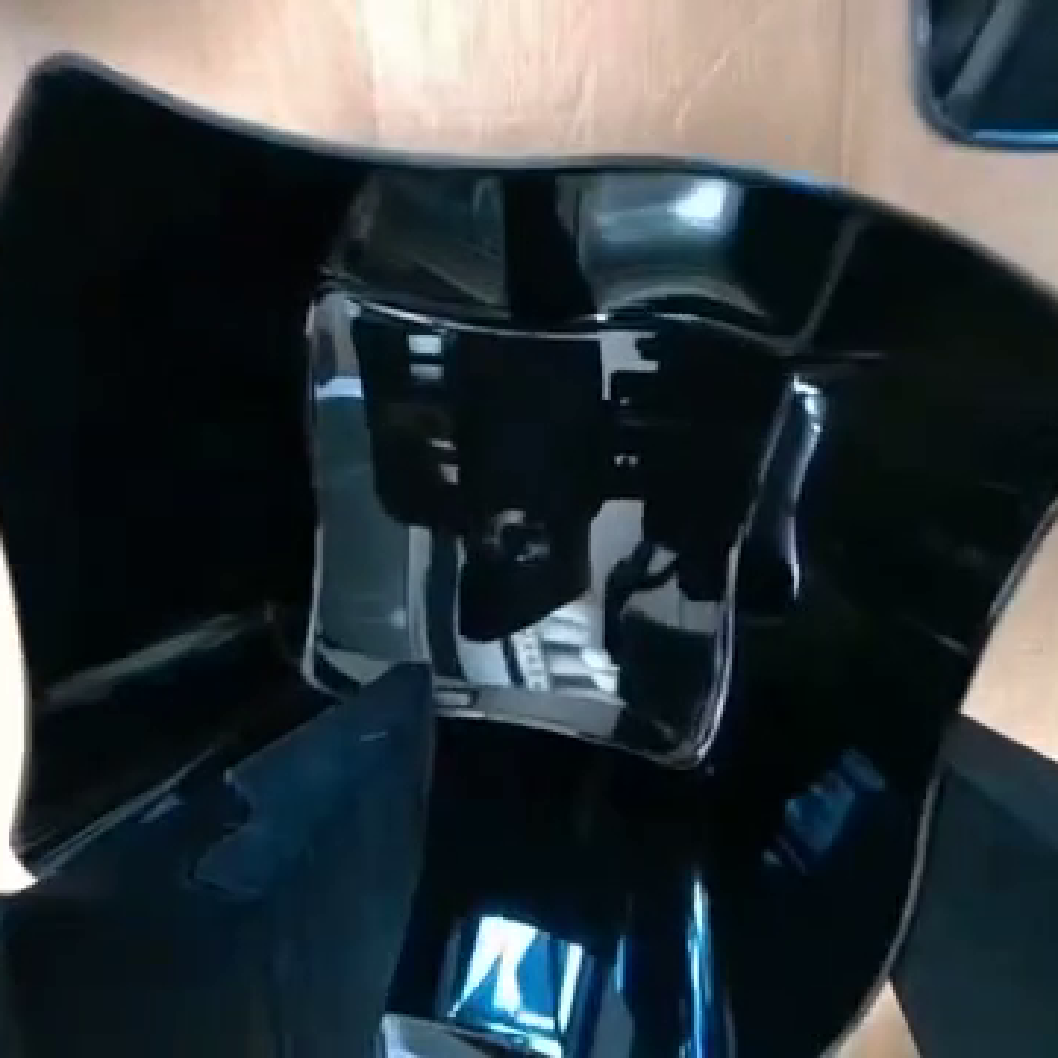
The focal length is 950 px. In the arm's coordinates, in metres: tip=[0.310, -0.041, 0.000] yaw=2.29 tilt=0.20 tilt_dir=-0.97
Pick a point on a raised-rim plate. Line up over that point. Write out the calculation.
Raised-rim plate: pixel (533, 574)
Spot straight below the gripper: (610, 656)
Gap right in the picture: about -0.011 m
Gap up in the picture: about 0.011 m
Picture right, in the arm's axes = (cos(yaw), sin(yaw)) = (cos(2.29), sin(2.29)) = (-0.659, 0.752)
Picture up, in the arm's axes = (-sin(yaw), cos(yaw)) = (-0.752, -0.659)
Move = gap right * picture right + gap up * picture up = -0.011 * (-0.659, 0.752) + 0.011 * (-0.752, -0.659) = (-0.001, -0.016) m
New position = tip + move = (0.310, -0.041) + (-0.001, -0.016) = (0.309, -0.057) m
Distance to move = sqrt((-0.001)^2 + (-0.016)^2) = 0.016 m
Lined up before moving (within 0.02 m)? 0.016 < 0.02, so yes
